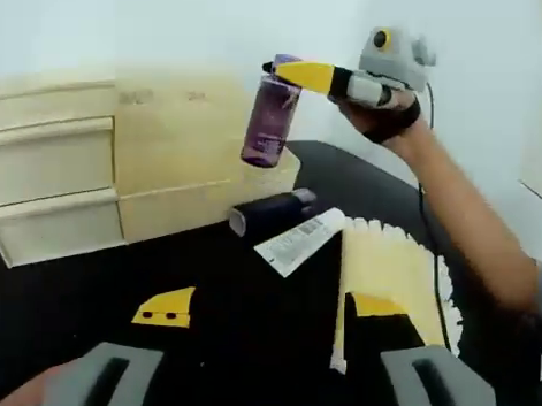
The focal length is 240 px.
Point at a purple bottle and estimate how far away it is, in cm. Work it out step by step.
Position in the image: (276, 99)
Opposite edges: (251, 117), (289, 127)
Span in pixels = √((289 - 251)² + (127 - 117)²) = 39 px
Real span ≈ 3.6 cm
Distance from the camera = focal length × real span / span in pixels = 240 × 3.6 / 39 = 22.2 cm
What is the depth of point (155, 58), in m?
0.317
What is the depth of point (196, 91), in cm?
32.9
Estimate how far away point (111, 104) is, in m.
0.135
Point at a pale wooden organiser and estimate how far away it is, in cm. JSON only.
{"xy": [86, 162], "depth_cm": 14.4}
